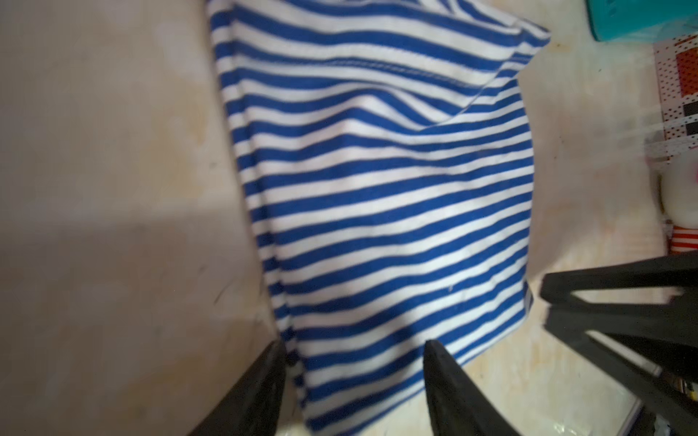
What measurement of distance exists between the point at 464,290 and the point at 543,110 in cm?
18.5

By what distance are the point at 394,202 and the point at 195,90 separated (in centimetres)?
8.5

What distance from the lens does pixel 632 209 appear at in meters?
0.309

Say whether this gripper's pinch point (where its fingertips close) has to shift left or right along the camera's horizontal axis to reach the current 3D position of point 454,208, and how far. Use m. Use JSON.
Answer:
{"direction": "right", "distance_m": 0.051}

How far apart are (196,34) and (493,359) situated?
0.226 meters

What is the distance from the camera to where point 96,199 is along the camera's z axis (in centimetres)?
7.6

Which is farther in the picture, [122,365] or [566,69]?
[566,69]

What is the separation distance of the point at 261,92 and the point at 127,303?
8.0 cm

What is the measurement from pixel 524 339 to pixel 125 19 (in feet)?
0.889

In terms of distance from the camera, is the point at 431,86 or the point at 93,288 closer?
the point at 93,288

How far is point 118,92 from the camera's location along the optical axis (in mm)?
80

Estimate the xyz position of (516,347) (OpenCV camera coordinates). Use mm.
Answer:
(119, 89, 176)

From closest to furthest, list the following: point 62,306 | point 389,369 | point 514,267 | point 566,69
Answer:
point 62,306
point 389,369
point 514,267
point 566,69

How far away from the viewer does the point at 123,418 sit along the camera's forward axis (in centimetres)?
7.7

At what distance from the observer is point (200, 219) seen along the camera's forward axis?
8.9 centimetres

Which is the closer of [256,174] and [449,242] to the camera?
[256,174]

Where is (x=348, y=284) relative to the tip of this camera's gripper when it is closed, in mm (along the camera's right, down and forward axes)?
(-1, -24, 5)

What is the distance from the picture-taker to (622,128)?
308 mm

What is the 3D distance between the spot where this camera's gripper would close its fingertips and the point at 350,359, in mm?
7

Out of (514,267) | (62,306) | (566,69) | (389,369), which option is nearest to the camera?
(62,306)

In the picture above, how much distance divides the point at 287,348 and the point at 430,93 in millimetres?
120

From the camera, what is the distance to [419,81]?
0.107 m

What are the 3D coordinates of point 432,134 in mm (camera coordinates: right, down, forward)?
(39, -36, 116)

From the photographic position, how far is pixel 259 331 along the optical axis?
0.097m

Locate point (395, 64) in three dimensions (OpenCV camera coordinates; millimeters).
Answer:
(18, -59, 101)

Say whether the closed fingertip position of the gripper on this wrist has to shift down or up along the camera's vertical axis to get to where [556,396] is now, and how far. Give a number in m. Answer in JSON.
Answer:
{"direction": "down", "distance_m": 0.088}

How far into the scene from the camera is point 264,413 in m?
0.079
